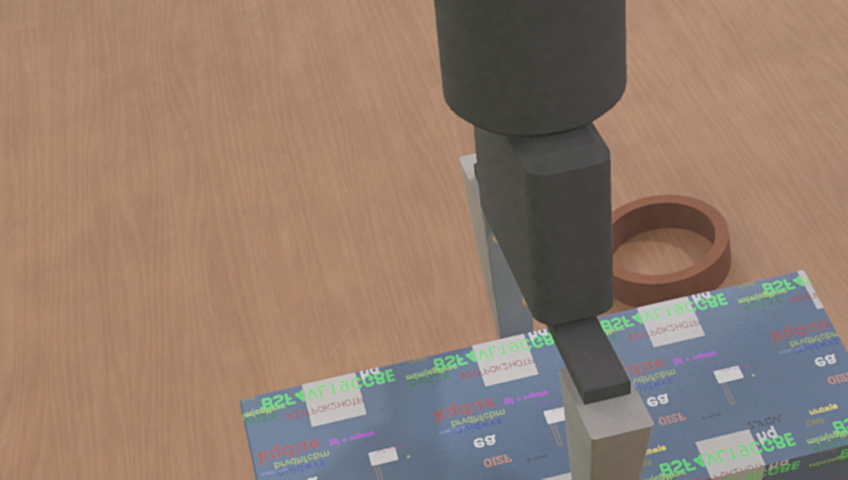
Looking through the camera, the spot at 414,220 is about 116.1 cm away.
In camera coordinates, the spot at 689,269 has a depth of 102.1 cm.
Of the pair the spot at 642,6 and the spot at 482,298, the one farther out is the spot at 642,6.
